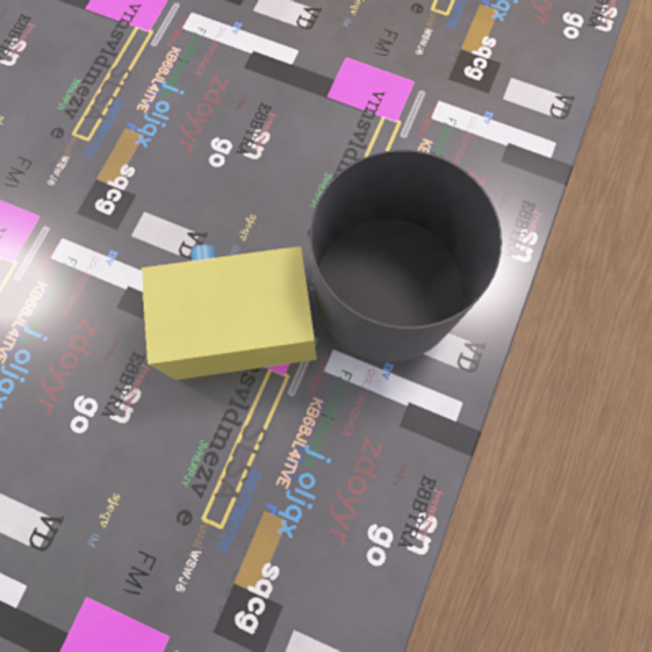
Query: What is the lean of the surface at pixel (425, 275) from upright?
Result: 90 deg.
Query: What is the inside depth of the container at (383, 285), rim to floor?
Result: 9.6cm.
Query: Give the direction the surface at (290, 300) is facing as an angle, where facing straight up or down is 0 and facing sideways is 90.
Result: 0 deg.
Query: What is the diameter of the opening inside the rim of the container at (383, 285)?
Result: 11.0cm.
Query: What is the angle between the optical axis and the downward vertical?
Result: 14 deg.
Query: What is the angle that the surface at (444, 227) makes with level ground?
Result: 90 deg.
